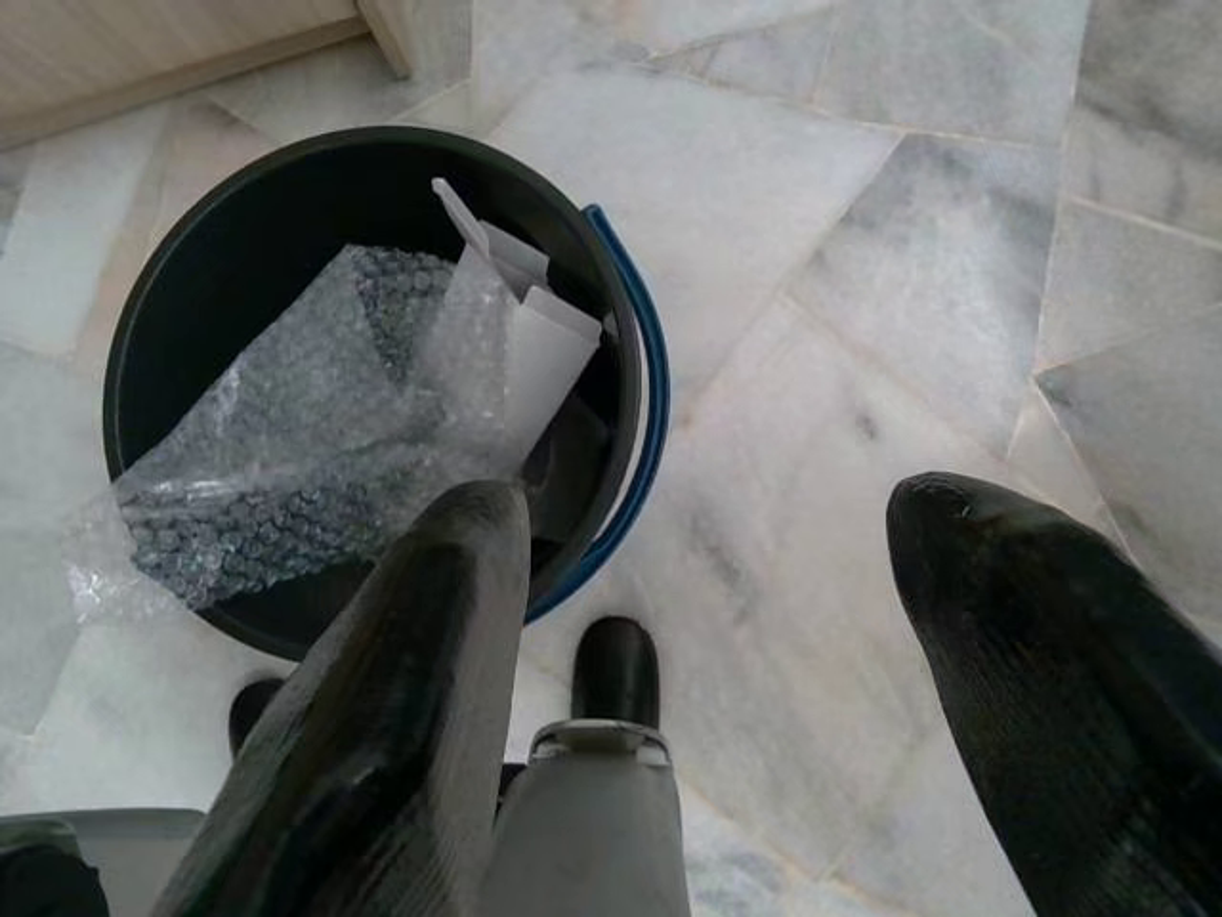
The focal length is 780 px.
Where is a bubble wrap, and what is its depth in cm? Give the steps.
Location: (363, 405)
Opposite edges: (189, 605), (503, 285)
Span in pixels = √((503 - 189)² + (605 - 285)²) = 448 px
Physical span ≈ 22.8 cm
Depth = focal length · physical span / span in pixels = 780 · 22.8 / 448 = 39.7 cm
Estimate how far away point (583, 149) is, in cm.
68.6
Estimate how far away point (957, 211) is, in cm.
65.6
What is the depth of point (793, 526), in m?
0.633
